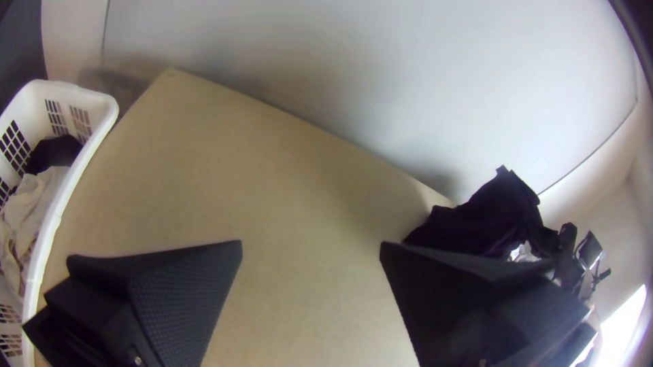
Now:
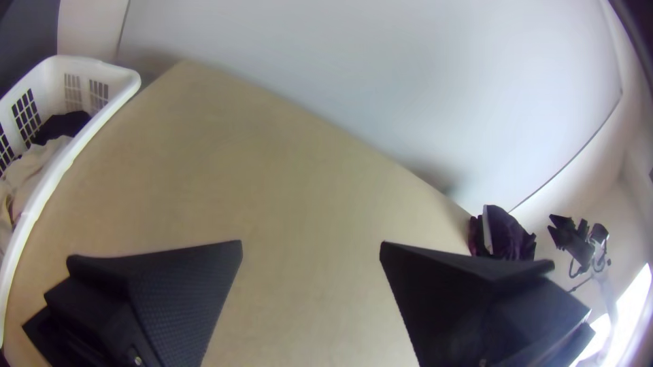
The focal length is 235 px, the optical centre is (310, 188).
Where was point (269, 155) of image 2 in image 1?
[261, 186]
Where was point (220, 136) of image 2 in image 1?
[206, 169]
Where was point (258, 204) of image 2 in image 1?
[250, 247]
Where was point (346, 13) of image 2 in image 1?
[347, 8]
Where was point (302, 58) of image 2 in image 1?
[298, 59]
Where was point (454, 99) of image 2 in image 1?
[465, 102]
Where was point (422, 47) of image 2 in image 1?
[434, 47]
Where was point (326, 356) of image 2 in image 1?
out of view
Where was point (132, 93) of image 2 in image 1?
[111, 124]
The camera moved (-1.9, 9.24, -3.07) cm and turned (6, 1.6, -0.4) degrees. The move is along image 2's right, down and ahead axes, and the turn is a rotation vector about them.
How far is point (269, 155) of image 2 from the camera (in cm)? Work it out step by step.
Match in image 1: (261, 186)
Lens distortion: small
Corrected for the turn = (261, 186) rotated by (-6, -1.6, 0.4) degrees = (254, 210)
Parallax in y = 210 - 155 = 55 px
Pixels from centre = 210 - 188 = 22 px
Depth = (focal length * move down - pixels from centre * move ahead) / parallax = (235 * 9.24 - 22 * (-3.07)) / 55 = (2171.4 - (-67.54)) / 55 = 2238.94 / 55 = 40.7 cm
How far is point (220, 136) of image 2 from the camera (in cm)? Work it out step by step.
Match in image 1: (206, 169)
Lens distortion: too large to triangulate
Depth by eye: about 37.3 cm
